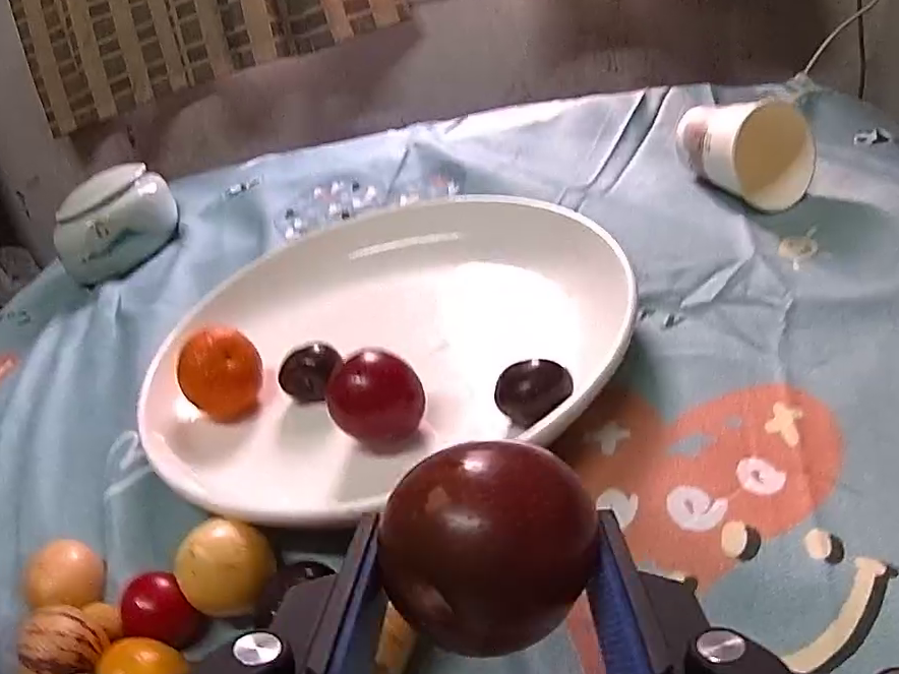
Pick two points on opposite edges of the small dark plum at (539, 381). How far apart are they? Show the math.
Real size ≈ 2.9 cm
Opposite edges: (502, 411), (560, 365)
Size in pixels = √((560 − 502)² + (411 − 365)²) = 74 px
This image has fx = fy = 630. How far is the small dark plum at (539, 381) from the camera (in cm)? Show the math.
Distance = focal length × real size ÷ size in pixels = 630 × 2.9 ÷ 74 = 24.7 cm
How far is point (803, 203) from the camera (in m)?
0.36
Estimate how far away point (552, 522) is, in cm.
10.3
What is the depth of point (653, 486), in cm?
22.2
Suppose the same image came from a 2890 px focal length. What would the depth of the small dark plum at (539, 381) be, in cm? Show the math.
Distance = focal length × real size ÷ size in pixels = 2890 × 2.9 ÷ 74 = 113.3 cm
